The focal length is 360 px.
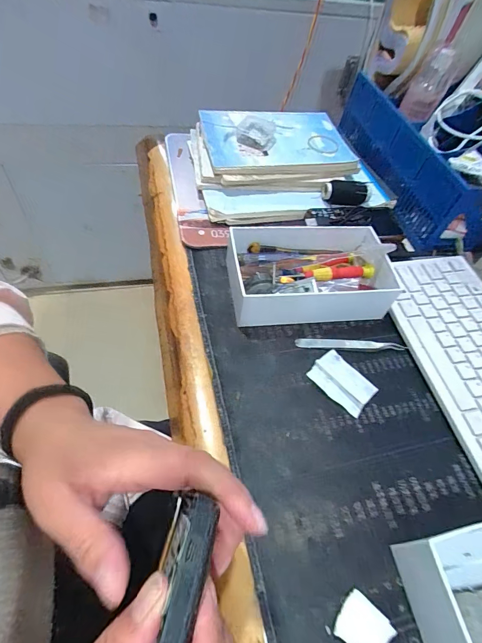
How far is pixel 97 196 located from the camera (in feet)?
3.31

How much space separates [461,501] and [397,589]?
0.09 m

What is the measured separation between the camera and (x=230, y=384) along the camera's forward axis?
1.103 ft

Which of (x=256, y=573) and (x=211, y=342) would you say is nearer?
(x=256, y=573)

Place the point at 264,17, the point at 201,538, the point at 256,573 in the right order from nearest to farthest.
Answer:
1. the point at 201,538
2. the point at 256,573
3. the point at 264,17

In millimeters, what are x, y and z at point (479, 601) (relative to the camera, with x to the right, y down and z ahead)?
(163, 191, 244)

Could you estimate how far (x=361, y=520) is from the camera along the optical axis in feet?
0.93

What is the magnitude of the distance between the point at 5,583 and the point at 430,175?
0.56m

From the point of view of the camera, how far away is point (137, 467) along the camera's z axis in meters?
0.18

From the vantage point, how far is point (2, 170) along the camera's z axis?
90.9cm

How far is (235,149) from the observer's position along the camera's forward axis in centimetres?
47.0

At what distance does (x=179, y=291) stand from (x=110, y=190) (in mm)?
752

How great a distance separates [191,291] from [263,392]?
0.14 meters

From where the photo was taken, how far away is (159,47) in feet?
2.50

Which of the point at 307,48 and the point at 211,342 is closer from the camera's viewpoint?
the point at 211,342

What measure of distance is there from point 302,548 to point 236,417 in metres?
0.11

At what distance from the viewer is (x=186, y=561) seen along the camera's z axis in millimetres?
153

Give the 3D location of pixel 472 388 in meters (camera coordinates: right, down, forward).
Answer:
(0.227, 0.066, 0.349)

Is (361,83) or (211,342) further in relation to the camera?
(361,83)

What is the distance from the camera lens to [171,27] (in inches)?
29.07

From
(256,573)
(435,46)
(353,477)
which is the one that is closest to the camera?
(256,573)

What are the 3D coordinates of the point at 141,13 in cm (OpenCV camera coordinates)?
(-19.5, -60.4, 70.0)

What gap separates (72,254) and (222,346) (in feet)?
3.10
